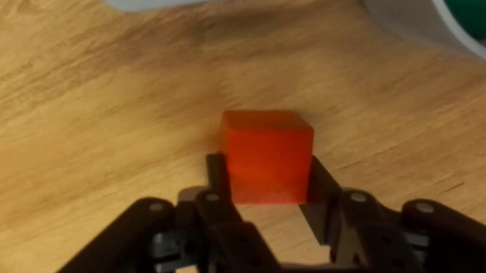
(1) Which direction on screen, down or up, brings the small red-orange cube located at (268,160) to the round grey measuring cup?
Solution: up
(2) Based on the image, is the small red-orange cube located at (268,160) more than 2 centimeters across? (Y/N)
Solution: Y
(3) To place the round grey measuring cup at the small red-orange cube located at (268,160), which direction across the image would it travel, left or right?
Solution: left
